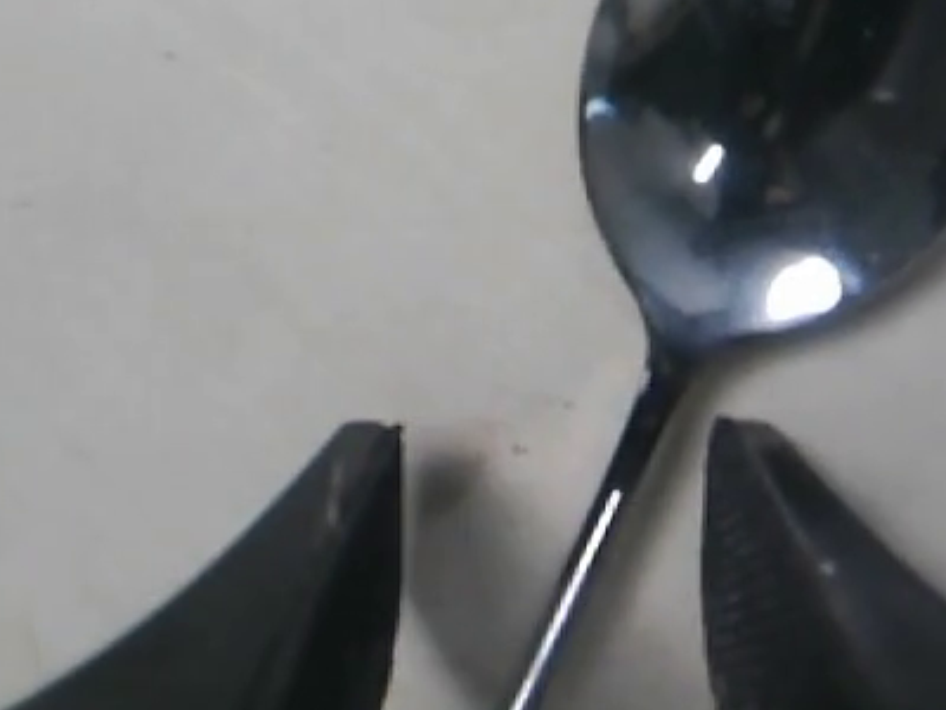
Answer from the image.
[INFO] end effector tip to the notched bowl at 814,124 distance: 4.7 centimeters
